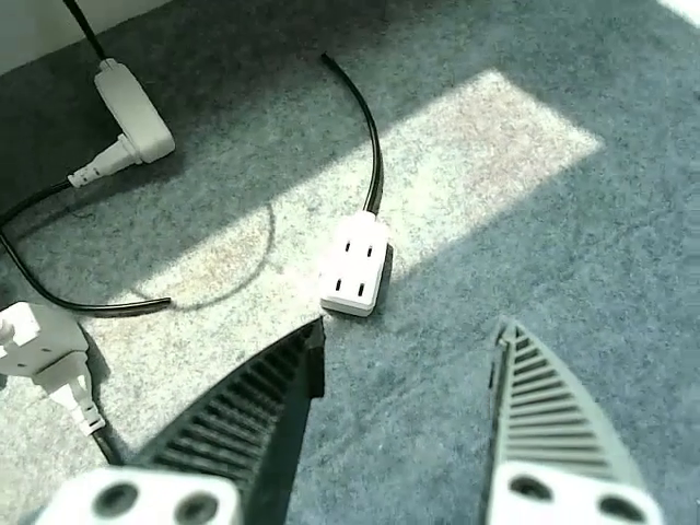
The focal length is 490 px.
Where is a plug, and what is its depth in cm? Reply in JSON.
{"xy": [353, 265], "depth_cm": 25.7}
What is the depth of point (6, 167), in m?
0.289
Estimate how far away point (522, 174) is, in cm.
30.2
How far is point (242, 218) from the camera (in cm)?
28.6
